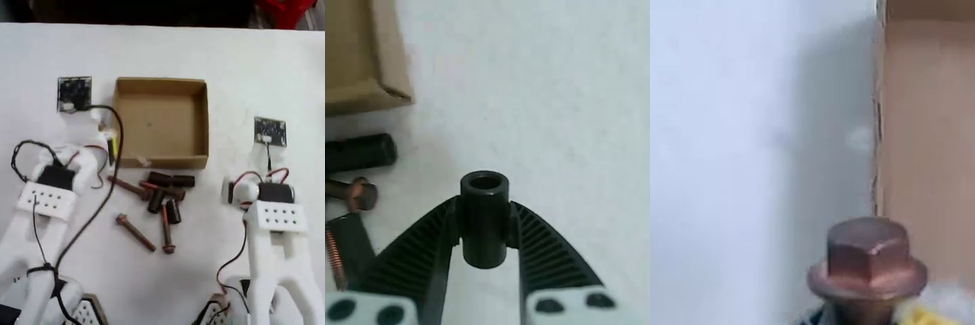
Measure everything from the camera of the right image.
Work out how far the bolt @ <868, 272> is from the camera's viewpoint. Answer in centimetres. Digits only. 11.0
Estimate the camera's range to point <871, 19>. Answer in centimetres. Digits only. 26.0
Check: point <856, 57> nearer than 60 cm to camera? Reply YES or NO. YES
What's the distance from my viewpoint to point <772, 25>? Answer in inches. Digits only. 10.2
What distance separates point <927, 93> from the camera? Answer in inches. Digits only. 9.4
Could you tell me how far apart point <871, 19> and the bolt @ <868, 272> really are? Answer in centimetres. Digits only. 16.8
